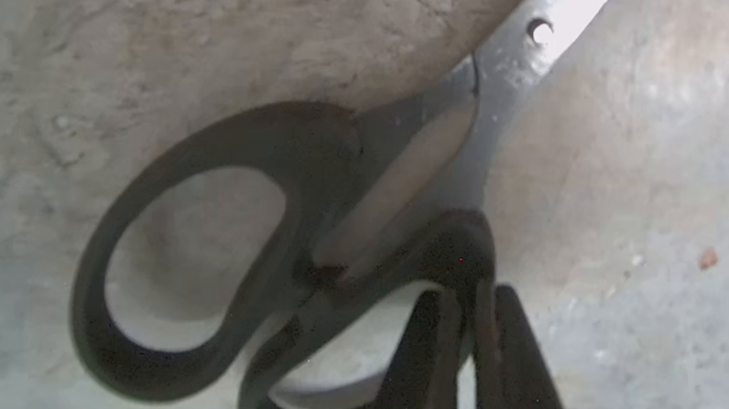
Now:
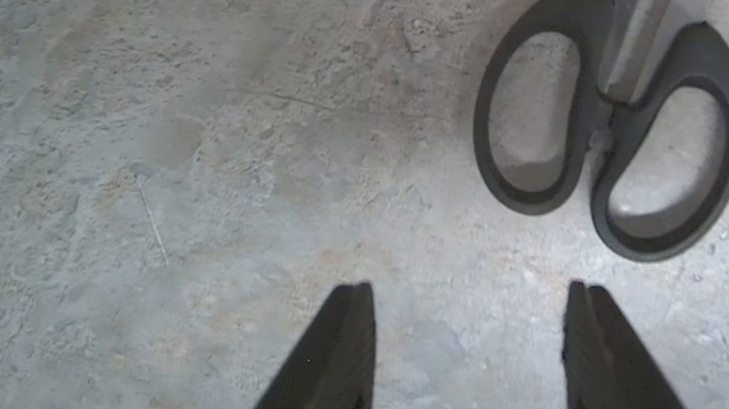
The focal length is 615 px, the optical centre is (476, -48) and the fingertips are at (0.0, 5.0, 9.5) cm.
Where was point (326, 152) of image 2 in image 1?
out of view
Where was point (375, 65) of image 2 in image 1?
[6, 190]
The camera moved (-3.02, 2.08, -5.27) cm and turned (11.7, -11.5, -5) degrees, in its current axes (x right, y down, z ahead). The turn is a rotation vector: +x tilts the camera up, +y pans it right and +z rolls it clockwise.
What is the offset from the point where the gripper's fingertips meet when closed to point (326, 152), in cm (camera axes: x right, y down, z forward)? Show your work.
Match in image 1: out of view, so can't triangulate
Estimated depth ≈ 15.1 cm
Right of the camera ≈ -3.7 cm
Down from the camera ≈ 4.6 cm
Offset = (right, down, depth) - fingertips = (-3.7, 4.6, 15.1) - (0.0, 5.0, 9.5) = (-3.7, -0.4, 5.6) cm
Between the fingers? no
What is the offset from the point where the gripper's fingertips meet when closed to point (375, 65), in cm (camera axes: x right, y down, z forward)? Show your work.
Match in image 1: (6, 190)
Lens distortion: small
Corrected for the turn = (6, 190) rotated by (-11.7, 11.5, 5) degrees = (123, 269)
Shift in x = 123 - 375 = -252 px
Pixels from centre = 123 - 476 = -353 px
Depth = (focal length × move right - pixels from centre × move ahead) / shift = (615 × (-3.02) - (-353) × (-5.27)) / (-252) = (-1857.3 - 1860.31) / (-252) = -3717.61 / (-252) = 14.8 cm
Right of the camera ≈ -2.4 cm
Down from the camera ≈ 2.5 cm
Offset = (right, down, depth) - fingertips = (-2.4, 2.5, 14.8) - (0.0, 5.0, 9.5) = (-2.4, -2.5, 5.3) cm
Between the fingers? no
